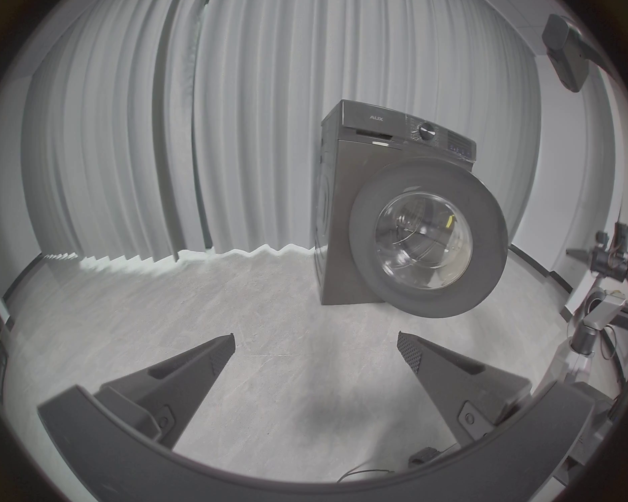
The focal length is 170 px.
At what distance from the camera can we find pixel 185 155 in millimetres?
760

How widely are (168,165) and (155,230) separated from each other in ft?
1.306

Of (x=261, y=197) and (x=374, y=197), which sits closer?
(x=374, y=197)

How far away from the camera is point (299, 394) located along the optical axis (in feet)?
1.609

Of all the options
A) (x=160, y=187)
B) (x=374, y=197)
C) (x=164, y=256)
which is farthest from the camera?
(x=164, y=256)

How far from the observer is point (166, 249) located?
91.6 cm

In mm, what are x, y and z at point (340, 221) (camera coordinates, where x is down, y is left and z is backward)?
(-104, -93, -610)

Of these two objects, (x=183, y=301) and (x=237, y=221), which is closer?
(x=183, y=301)

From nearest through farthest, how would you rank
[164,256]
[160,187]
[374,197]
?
[374,197] → [160,187] → [164,256]

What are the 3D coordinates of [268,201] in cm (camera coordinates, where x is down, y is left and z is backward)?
(-31.1, 28.5, -105.6)

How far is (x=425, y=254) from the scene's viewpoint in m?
0.639

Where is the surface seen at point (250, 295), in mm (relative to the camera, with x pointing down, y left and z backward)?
(238, 334, -876)

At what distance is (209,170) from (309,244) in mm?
803

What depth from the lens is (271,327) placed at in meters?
0.722

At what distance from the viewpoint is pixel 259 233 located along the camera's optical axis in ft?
3.918

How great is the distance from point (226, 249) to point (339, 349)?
98.1cm

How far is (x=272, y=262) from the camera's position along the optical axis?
1.148m

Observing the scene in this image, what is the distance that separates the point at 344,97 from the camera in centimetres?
76.5

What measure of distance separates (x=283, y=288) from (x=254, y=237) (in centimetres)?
45.8

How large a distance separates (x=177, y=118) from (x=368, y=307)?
143.7cm

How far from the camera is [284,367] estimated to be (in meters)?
0.573

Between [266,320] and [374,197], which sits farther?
[266,320]

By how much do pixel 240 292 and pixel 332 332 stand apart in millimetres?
522
